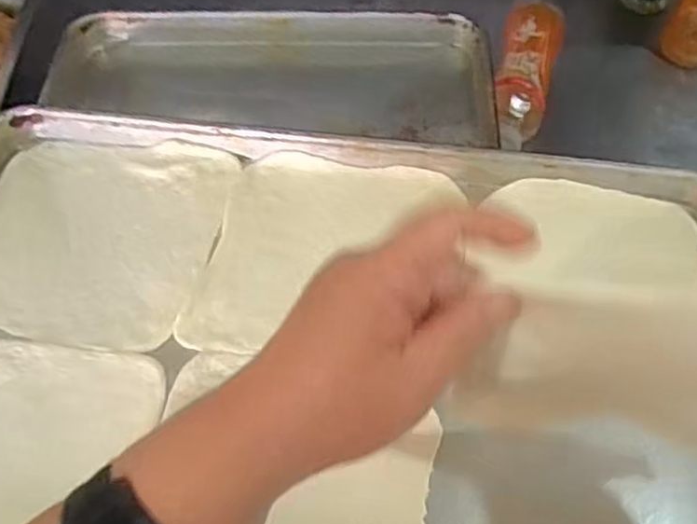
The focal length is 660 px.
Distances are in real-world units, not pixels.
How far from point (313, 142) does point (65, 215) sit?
206 millimetres

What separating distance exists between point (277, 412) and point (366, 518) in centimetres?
21.5

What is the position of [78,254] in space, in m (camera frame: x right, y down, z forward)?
(-0.205, 0.000, 0.559)

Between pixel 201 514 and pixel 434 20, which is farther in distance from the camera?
pixel 434 20

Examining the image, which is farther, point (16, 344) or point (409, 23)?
point (409, 23)

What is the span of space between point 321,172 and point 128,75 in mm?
260

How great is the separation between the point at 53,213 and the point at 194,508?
0.414 m

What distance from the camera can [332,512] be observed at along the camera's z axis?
40.8cm

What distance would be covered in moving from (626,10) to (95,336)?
79.5 centimetres

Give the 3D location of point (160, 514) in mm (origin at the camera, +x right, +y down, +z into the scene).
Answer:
(-65, 89, 231)

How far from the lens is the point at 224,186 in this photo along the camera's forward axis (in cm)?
58.5

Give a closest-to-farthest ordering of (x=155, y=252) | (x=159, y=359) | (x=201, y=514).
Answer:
(x=201, y=514) < (x=159, y=359) < (x=155, y=252)

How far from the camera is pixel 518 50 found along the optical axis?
787 millimetres

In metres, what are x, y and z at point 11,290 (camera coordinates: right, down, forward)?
(-0.249, 0.027, 0.542)

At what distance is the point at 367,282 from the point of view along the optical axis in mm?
231

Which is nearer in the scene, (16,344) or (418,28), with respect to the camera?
(16,344)

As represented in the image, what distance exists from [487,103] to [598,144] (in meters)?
0.241

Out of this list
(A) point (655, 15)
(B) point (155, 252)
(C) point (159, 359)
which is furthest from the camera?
(A) point (655, 15)

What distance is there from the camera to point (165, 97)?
71.0cm

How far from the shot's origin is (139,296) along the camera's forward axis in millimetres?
524

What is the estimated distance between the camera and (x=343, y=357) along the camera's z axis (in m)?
0.224

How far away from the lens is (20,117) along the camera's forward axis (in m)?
0.620

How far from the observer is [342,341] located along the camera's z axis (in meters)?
0.225
